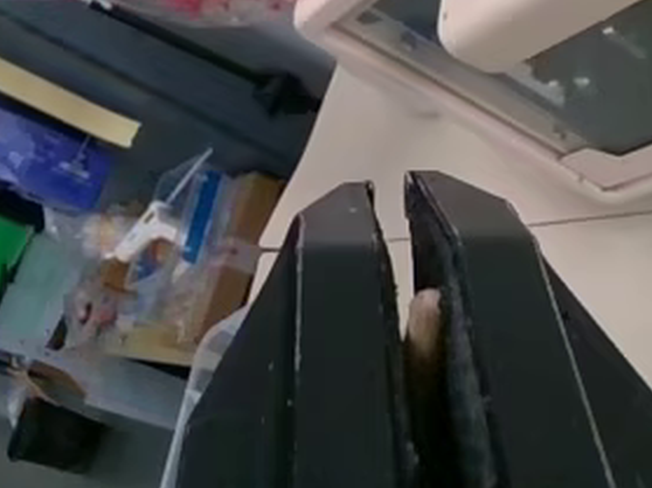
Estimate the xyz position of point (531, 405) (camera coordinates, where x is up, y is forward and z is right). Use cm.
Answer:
(-1.1, 6.5, 1.4)

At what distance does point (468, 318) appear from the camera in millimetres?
72

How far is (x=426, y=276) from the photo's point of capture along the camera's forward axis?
86mm

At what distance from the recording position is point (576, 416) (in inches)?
2.55

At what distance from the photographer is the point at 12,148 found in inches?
54.35

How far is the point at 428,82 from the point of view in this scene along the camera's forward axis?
1.152 ft

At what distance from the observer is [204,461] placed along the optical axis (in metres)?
0.07

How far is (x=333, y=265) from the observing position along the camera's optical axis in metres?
0.08

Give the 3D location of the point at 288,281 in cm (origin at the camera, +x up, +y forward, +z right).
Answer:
(-0.3, 7.8, -0.3)

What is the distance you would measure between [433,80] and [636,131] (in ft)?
0.28

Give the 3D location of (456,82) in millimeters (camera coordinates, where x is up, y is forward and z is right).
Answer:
(62, 348, 50)

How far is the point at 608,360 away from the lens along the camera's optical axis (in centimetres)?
7.0

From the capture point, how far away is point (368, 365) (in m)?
0.07
